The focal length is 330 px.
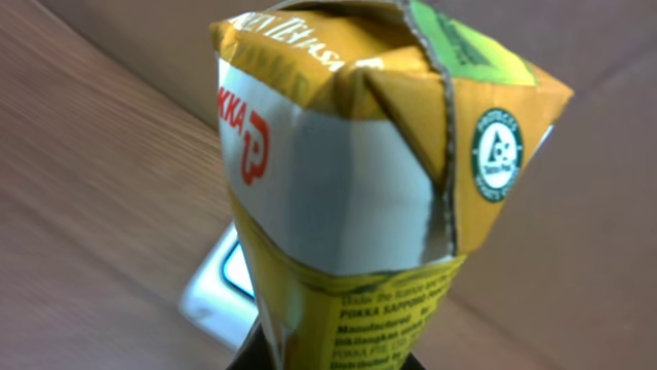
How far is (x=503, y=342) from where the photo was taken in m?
0.359

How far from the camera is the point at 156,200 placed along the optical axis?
0.309 metres

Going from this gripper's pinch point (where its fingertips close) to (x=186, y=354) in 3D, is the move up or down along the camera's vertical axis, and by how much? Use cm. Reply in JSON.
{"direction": "down", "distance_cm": 9.9}

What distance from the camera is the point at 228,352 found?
0.270m

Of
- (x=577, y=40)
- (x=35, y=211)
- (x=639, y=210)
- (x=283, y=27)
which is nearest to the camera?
(x=283, y=27)

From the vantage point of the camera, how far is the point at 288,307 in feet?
0.198

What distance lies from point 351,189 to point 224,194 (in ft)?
0.993

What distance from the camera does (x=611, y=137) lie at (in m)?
0.195

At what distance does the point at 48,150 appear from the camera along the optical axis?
299 millimetres

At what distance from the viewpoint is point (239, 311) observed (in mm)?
232

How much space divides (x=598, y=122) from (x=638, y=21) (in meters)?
0.056

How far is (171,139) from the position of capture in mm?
345

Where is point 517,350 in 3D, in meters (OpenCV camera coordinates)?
(0.210, 0.183, 0.360)

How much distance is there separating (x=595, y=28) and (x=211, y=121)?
32.7 centimetres

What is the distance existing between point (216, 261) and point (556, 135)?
0.794 ft

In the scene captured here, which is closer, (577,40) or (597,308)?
(577,40)

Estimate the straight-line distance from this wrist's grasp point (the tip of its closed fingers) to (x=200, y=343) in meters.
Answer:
0.220

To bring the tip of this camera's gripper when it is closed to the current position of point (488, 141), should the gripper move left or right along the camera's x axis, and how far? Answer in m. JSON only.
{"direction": "right", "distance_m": 0.026}

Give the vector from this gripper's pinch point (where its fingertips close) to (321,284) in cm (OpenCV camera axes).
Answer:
(0.0, -1.8, -3.9)

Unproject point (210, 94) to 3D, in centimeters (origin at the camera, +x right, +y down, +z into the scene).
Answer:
(-11.9, -9.3, 34.6)

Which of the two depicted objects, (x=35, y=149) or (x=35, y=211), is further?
(x=35, y=149)

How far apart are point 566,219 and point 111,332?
0.353 meters

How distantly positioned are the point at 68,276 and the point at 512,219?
35.7 cm

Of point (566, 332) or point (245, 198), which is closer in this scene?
point (245, 198)

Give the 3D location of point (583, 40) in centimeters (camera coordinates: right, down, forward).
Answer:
(13.4, -7.4, 17.1)

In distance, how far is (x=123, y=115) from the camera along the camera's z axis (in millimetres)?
340

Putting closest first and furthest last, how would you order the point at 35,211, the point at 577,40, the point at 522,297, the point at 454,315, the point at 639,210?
the point at 577,40 → the point at 639,210 → the point at 35,211 → the point at 522,297 → the point at 454,315
